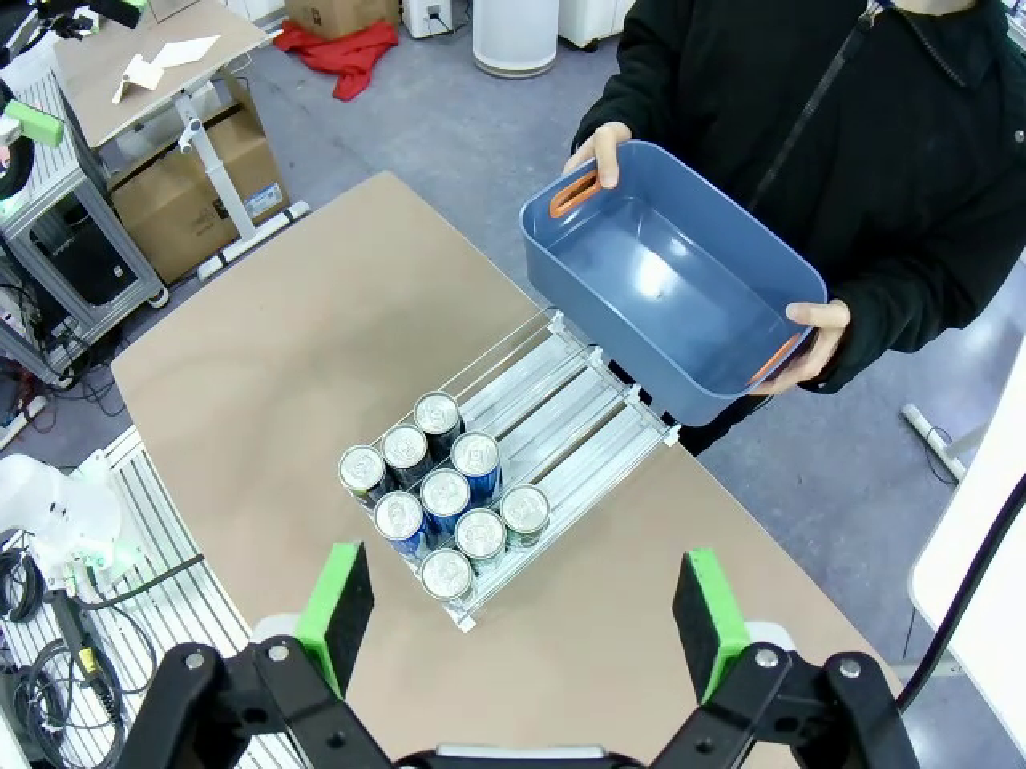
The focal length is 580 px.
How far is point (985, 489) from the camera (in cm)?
73.5
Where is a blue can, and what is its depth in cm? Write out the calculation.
Pixel: (475, 449)
Opposite edges: (456, 470), (500, 466)
Size in pixels = √((500 - 456)² + (470 - 466)²) = 44 px
True size ≈ 4.5 cm
Distance = focal length · true size / size in pixels = 580 · 4.5 / 44 = 59.3 cm
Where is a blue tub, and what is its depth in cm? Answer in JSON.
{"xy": [664, 271], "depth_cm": 62.7}
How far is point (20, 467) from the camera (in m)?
0.584
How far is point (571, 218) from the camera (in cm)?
62.6
